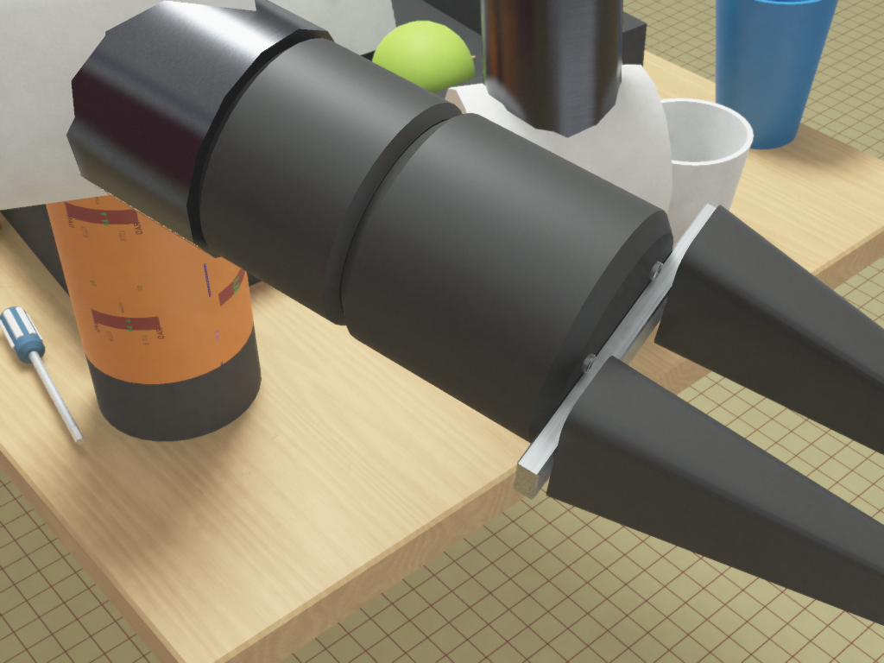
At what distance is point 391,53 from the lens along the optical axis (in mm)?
846

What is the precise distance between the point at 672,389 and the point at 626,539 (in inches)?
34.72

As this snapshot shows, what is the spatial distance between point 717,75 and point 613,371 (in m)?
0.608

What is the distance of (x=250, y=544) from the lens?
0.606 meters

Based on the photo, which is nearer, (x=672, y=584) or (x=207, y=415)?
(x=207, y=415)

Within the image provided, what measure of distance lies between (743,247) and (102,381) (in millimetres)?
416

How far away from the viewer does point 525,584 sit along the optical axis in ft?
4.948

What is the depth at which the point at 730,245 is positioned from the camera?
1.039 ft

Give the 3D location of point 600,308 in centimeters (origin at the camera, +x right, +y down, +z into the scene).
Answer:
(3.6, -0.5, 29.5)

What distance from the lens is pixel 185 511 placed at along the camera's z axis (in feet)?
2.044

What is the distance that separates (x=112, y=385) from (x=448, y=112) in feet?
1.196

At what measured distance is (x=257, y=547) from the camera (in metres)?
0.604

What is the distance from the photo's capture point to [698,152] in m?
0.777

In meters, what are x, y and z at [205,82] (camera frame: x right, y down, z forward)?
(-0.060, -0.063, 0.324)

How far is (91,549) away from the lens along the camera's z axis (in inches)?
23.85

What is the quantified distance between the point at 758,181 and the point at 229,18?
22.28 inches

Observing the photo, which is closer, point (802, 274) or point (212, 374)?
point (802, 274)

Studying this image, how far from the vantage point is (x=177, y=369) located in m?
0.632

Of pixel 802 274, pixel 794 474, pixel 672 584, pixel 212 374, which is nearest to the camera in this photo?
pixel 794 474

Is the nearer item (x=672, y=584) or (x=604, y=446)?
(x=604, y=446)

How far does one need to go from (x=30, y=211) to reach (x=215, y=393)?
0.627 ft

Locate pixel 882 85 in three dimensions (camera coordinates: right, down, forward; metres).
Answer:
(0.825, -0.460, 2.400)

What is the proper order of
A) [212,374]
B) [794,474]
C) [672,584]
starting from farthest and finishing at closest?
[672,584] → [212,374] → [794,474]
